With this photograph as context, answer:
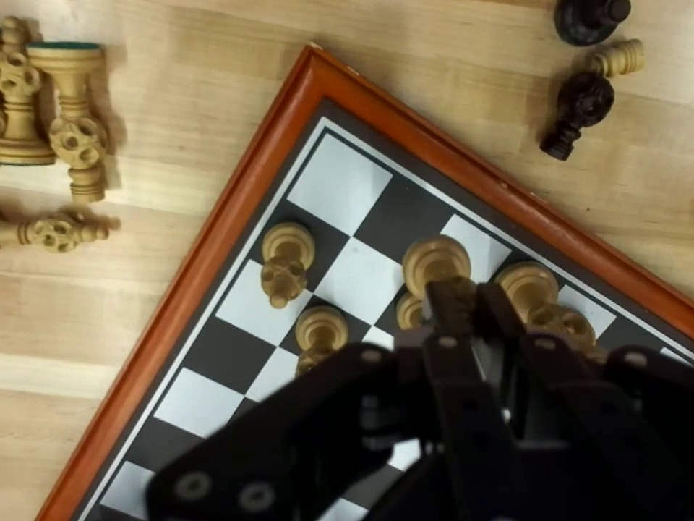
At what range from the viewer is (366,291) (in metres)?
0.298

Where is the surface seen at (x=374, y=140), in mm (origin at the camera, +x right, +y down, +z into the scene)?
(14, -61, 268)

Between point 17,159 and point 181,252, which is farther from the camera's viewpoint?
point 181,252

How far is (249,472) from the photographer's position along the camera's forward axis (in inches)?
3.37

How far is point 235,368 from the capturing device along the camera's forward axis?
0.311 m

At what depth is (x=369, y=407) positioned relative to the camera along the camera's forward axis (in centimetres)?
11.5

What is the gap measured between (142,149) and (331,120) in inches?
4.07

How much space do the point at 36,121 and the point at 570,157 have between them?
0.930 feet

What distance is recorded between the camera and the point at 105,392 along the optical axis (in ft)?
1.119

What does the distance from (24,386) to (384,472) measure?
0.233m

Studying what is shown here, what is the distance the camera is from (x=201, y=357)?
309mm

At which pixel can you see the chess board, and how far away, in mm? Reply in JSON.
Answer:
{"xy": [186, 282], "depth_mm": 296}

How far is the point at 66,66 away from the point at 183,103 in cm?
5.3

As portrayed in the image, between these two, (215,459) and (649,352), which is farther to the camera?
(649,352)

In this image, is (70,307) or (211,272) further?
(70,307)

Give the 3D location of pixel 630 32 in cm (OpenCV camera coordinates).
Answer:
(14.7, -11.9, 26.9)

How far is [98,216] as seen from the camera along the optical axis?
0.983ft

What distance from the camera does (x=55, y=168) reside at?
290 millimetres
